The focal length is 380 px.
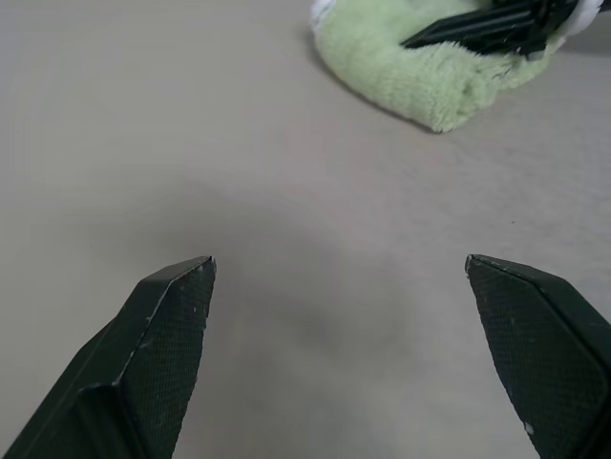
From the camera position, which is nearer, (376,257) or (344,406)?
(344,406)

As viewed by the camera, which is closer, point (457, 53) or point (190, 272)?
point (190, 272)

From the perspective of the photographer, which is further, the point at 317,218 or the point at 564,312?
the point at 317,218

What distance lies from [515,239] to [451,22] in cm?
13.0

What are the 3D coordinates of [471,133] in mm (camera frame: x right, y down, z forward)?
(97, -57, 218)

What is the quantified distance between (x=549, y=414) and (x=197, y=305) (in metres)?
0.07

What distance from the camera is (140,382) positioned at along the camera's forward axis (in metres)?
0.06

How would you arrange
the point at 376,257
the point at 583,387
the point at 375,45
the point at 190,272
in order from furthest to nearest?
the point at 375,45 > the point at 376,257 > the point at 190,272 > the point at 583,387

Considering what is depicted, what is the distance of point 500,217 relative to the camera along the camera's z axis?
0.18m

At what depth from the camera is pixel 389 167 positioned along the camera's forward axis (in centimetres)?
19.8

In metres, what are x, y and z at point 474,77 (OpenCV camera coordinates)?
(0.095, -0.087, 0.211)

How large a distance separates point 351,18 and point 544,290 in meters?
0.21

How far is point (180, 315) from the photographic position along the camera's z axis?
0.254 feet

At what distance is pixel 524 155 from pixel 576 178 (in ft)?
0.10

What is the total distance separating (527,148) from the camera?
21.5 cm

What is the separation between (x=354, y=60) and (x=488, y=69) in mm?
78

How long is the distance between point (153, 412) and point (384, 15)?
242 mm

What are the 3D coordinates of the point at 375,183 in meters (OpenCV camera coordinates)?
(0.035, -0.024, 0.190)

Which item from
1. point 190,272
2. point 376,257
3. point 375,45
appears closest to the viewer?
point 190,272

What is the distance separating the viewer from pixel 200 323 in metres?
0.09

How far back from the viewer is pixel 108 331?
0.211 feet

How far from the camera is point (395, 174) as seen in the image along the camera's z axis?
0.641ft

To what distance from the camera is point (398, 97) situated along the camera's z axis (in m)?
0.21
